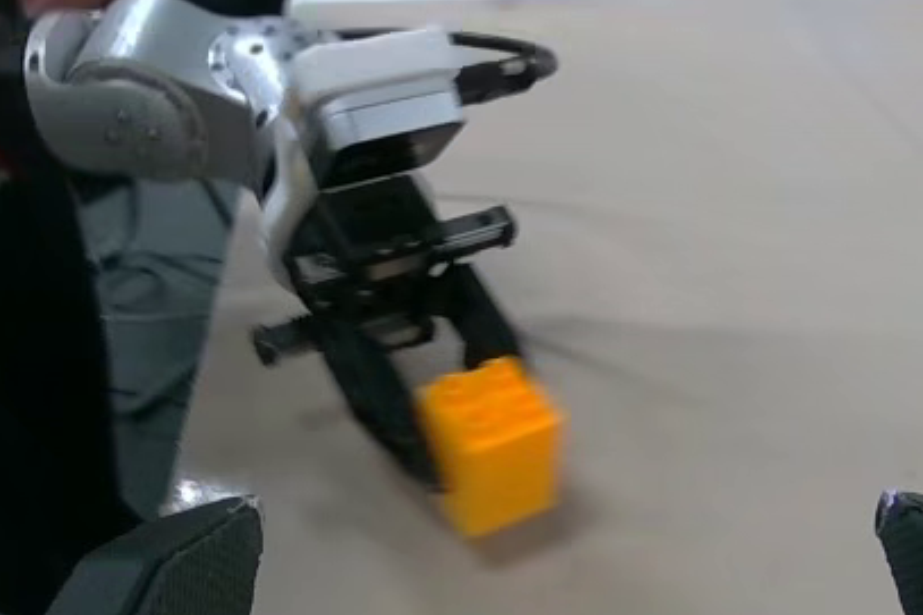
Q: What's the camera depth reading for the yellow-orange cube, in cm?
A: 26.8 centimeters.
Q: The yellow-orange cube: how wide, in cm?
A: 3.9 centimeters.
